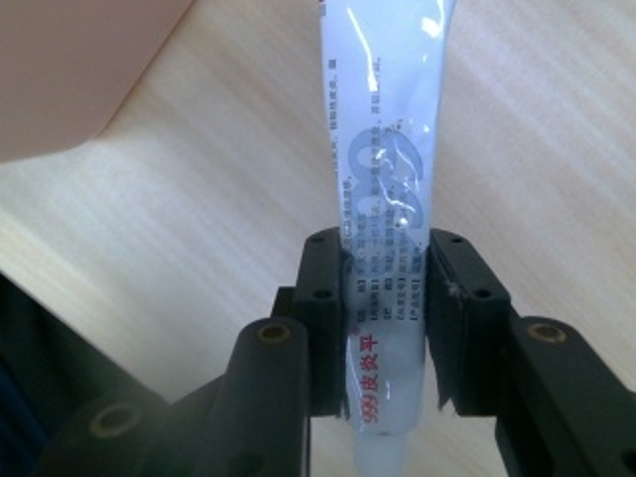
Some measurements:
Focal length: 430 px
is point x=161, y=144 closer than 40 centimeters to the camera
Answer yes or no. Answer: yes
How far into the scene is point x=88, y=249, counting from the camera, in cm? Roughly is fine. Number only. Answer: 18
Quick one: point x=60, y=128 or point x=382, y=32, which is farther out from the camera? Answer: point x=60, y=128
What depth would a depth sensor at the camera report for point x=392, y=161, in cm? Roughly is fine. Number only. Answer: 9
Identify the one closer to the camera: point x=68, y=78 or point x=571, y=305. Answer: point x=68, y=78
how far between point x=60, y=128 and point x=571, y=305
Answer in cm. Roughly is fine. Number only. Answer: 19
